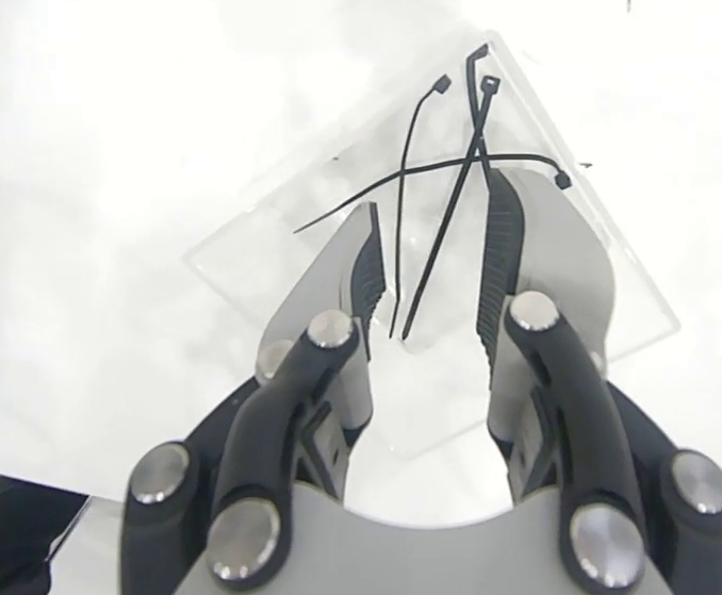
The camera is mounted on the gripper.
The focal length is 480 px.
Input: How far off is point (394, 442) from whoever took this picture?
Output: 8.9 inches
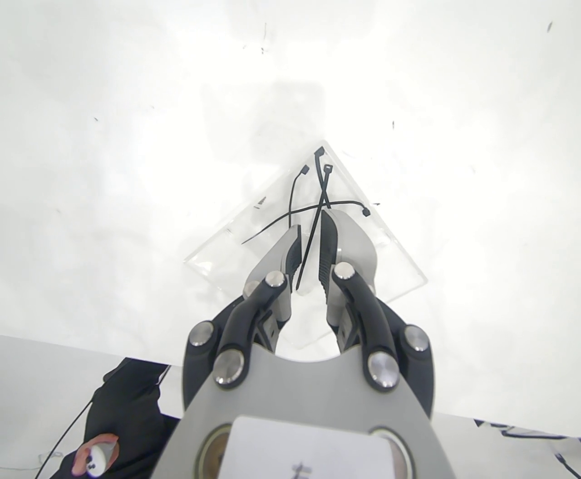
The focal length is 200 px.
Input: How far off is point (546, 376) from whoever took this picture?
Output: 8.7 inches
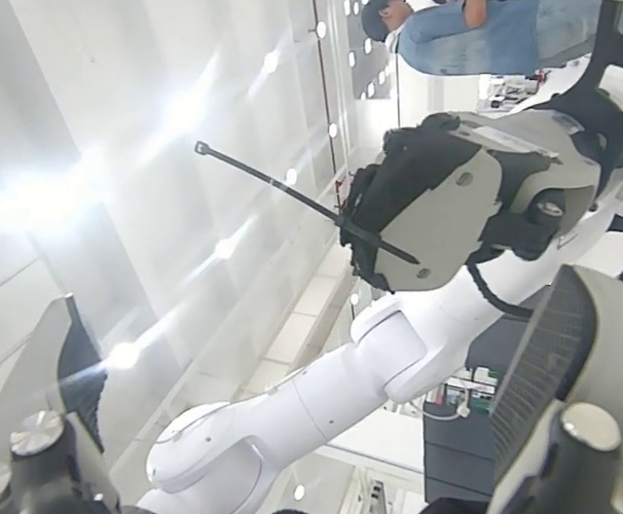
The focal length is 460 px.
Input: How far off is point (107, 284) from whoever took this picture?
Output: 169.5 inches
